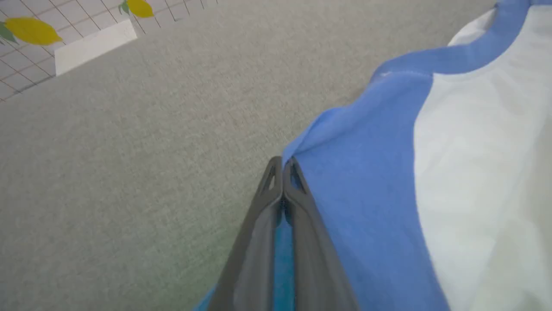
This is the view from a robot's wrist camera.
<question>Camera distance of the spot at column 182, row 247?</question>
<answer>4.5in</answer>
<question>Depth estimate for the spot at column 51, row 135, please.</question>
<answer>6.1in</answer>
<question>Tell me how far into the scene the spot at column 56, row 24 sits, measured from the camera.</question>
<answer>19.6in</answer>
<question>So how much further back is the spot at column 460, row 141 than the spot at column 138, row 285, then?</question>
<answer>1.2in</answer>
